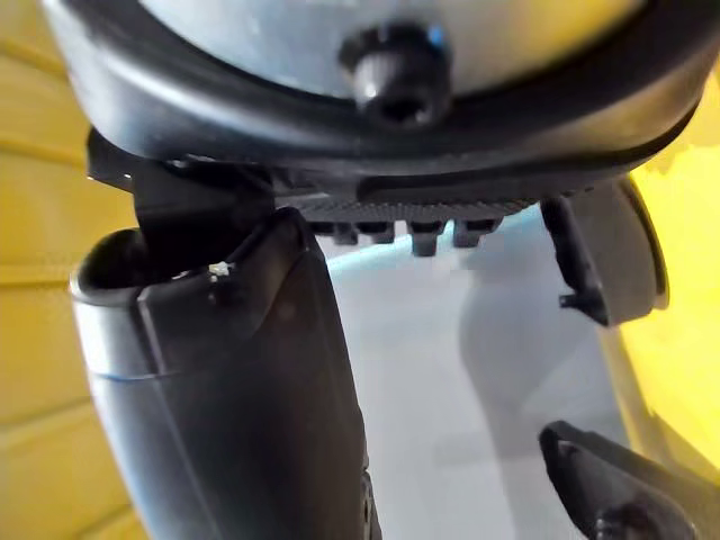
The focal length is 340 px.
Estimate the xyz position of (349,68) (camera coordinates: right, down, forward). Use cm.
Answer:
(-0.3, -4.0, 6.6)

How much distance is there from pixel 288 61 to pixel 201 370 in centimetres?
6.6

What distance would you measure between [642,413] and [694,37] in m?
0.116

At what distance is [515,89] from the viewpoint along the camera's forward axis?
0.239 feet

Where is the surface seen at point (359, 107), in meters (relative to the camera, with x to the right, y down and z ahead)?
(-0.001, -0.030, 0.061)

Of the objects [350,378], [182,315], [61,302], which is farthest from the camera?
[61,302]

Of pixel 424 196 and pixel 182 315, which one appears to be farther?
pixel 424 196

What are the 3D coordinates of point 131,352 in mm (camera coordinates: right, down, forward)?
(-50, 17, 73)

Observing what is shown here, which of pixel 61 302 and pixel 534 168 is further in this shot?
pixel 61 302

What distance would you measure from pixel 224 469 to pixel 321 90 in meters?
0.088

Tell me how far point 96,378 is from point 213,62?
0.067 m

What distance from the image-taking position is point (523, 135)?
0.061m

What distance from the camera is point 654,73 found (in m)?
0.067

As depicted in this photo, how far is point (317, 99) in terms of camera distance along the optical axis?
0.067 metres

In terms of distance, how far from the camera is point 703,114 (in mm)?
78

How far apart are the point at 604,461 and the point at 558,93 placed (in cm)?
11.2

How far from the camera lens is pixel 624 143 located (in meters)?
0.061

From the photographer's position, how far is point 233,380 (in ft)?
0.214

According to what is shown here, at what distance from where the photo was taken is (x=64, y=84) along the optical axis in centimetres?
14.4

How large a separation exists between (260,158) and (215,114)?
0.41 inches

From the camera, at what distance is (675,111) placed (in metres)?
0.050

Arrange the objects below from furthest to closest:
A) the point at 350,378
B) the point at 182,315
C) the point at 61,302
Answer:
1. the point at 61,302
2. the point at 350,378
3. the point at 182,315

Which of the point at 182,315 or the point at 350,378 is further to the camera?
the point at 350,378
